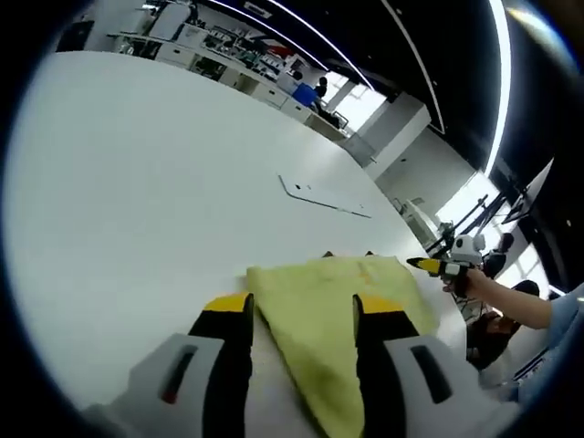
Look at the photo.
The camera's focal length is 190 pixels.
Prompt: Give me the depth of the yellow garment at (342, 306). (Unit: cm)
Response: 18.0 centimeters

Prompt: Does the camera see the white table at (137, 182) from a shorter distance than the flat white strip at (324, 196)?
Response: yes

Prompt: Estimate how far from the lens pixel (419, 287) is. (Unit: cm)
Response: 36.7 centimeters

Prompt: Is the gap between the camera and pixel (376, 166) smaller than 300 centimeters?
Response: no

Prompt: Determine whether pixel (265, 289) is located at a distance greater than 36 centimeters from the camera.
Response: no

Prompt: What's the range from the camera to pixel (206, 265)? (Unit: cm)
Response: 13.5 centimeters

